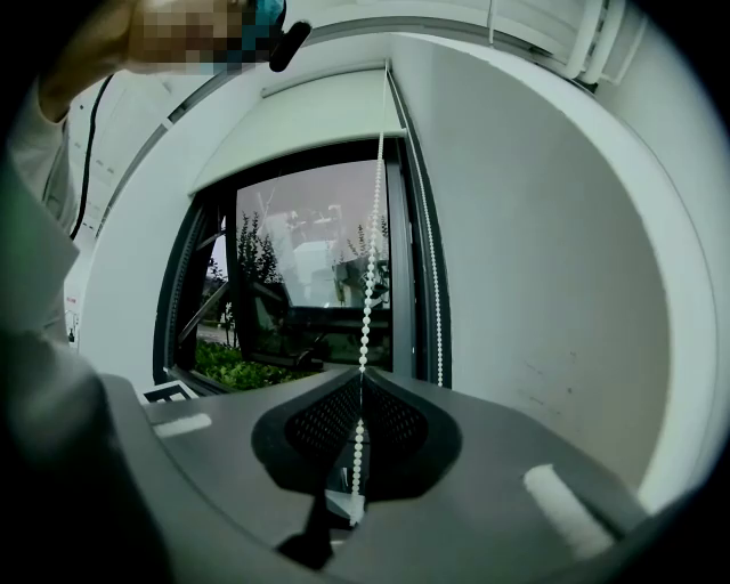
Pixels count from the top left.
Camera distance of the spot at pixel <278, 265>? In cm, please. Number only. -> 59.1
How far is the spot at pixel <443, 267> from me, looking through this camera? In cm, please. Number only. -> 24.5
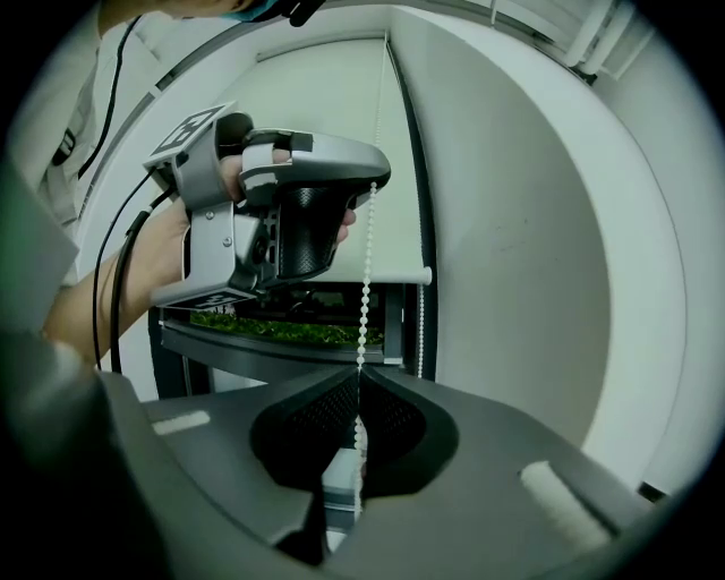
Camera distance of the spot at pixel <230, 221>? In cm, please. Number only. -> 7.8
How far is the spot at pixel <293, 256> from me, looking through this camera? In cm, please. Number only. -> 12.7
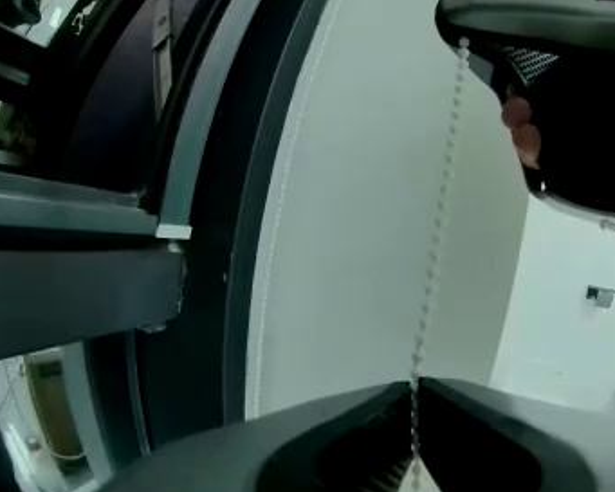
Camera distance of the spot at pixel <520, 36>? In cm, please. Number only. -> 7.0
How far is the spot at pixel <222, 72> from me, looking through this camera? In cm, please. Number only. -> 22.0
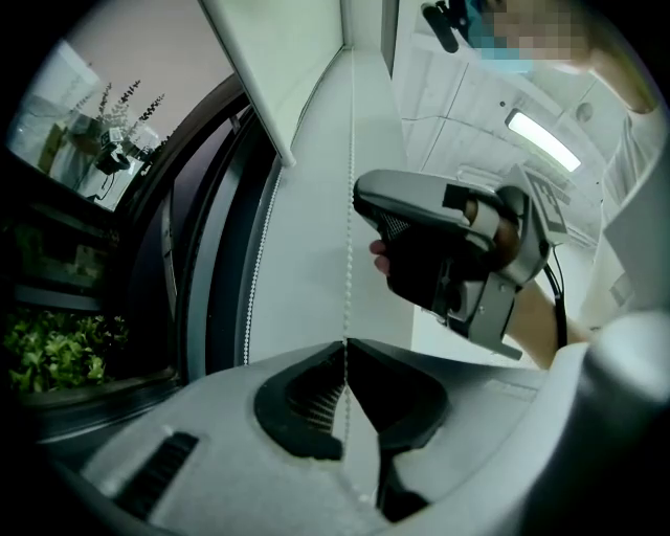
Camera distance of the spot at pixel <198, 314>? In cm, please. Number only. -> 15.0
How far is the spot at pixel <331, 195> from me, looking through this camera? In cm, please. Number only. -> 23.3
